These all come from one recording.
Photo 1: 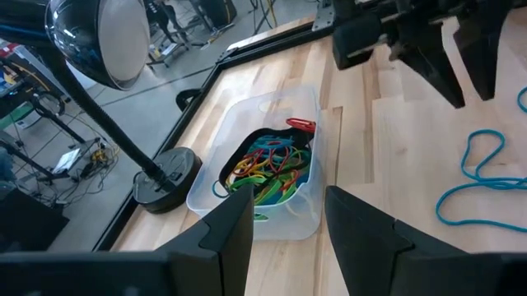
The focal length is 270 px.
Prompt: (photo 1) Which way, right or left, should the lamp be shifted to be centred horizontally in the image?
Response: right

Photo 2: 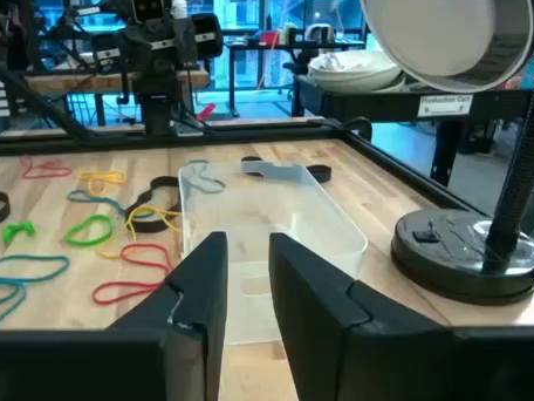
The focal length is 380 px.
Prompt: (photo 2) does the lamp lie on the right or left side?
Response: right

